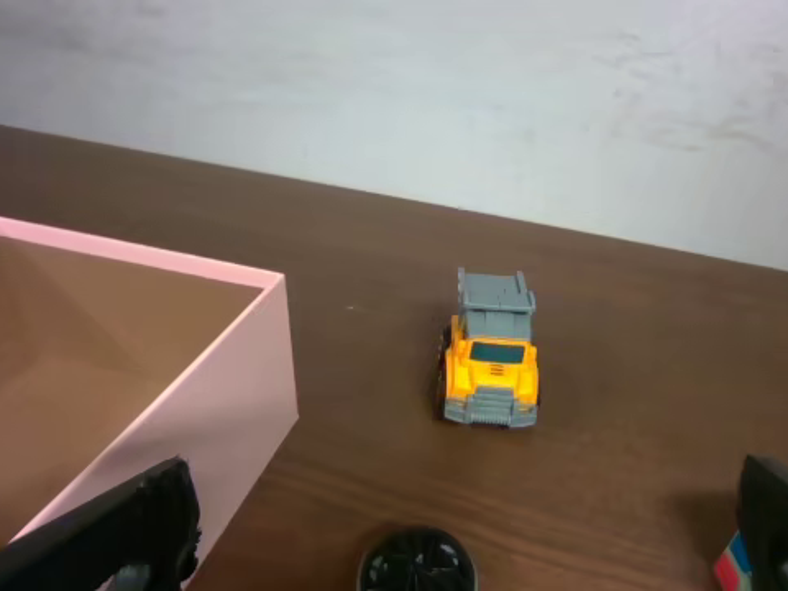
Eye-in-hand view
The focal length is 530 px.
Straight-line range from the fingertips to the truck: 23.1 centimetres.
